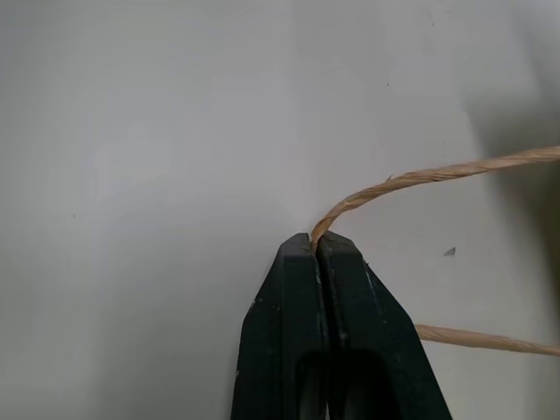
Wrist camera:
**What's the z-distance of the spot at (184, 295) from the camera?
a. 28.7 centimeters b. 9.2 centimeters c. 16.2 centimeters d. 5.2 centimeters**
b.

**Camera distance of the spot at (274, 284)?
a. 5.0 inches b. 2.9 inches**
b.

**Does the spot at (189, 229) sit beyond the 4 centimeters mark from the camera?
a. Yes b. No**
a.

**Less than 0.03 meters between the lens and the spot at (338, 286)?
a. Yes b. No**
b.

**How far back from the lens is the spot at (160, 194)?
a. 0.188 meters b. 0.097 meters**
b.

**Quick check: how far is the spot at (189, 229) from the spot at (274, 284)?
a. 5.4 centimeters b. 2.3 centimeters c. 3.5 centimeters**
c.

